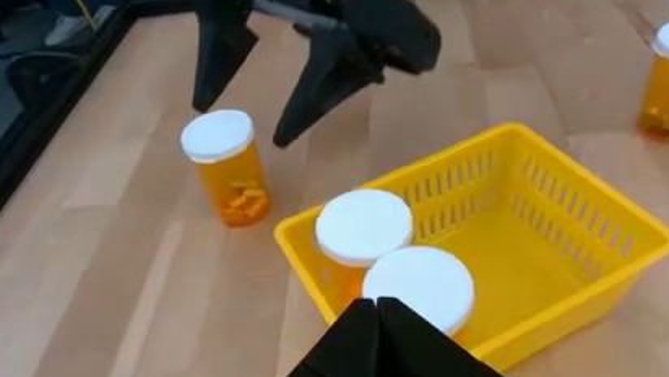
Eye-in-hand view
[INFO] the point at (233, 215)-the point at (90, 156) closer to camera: The point at (233, 215)
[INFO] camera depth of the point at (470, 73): 45.5 cm
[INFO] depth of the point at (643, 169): 33.8 cm
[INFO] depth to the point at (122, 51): 59.1 cm
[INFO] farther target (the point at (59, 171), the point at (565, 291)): The point at (59, 171)
